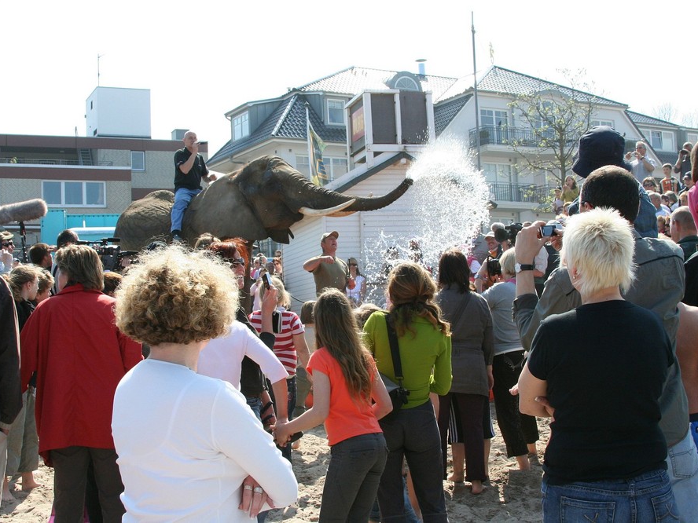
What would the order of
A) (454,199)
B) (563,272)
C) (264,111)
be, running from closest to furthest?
(563,272) → (454,199) → (264,111)

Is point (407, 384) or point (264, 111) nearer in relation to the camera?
point (407, 384)

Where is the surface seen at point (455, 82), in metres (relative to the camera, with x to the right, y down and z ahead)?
(6.90, -11.59, 49.16)

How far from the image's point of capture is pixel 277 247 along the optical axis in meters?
35.6

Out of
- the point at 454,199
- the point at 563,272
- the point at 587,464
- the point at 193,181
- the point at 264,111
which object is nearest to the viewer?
the point at 587,464

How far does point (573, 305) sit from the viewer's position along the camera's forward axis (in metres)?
3.39

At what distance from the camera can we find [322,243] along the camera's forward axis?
943 cm

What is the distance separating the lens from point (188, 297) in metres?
2.55

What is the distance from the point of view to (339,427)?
14.5 ft

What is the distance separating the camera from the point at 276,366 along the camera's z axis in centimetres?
443

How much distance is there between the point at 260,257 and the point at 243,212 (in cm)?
590

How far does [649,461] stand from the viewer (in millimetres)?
2844

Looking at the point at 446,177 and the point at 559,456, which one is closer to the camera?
the point at 559,456

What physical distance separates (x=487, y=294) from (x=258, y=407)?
3.26 m

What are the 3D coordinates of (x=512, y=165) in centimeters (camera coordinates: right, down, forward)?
(897, -530, 4175)

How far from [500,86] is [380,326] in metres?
42.2

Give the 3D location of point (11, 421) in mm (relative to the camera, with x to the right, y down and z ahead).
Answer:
(-2063, 977, 4598)

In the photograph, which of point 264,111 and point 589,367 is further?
point 264,111

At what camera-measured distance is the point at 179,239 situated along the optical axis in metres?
9.62

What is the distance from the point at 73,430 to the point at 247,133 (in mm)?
41552

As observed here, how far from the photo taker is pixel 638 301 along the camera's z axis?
3375 mm

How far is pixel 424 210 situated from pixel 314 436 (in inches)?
512

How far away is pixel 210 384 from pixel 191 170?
7528mm
